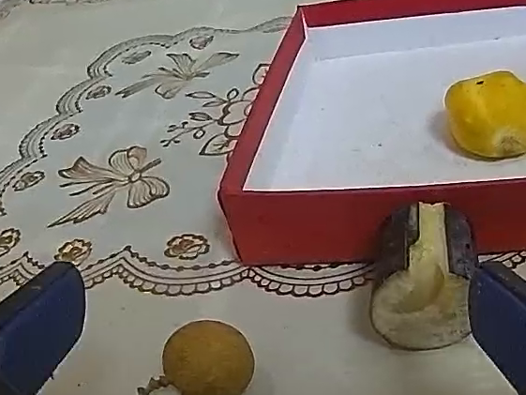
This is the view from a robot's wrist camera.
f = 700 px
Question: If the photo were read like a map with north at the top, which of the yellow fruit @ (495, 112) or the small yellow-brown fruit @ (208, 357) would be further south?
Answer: the small yellow-brown fruit

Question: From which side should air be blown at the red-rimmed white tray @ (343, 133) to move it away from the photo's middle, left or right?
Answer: left

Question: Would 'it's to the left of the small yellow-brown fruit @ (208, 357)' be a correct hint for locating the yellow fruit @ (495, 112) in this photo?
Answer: no

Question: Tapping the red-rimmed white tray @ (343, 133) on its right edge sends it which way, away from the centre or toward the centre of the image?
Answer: toward the centre

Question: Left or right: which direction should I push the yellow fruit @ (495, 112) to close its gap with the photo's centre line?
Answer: left

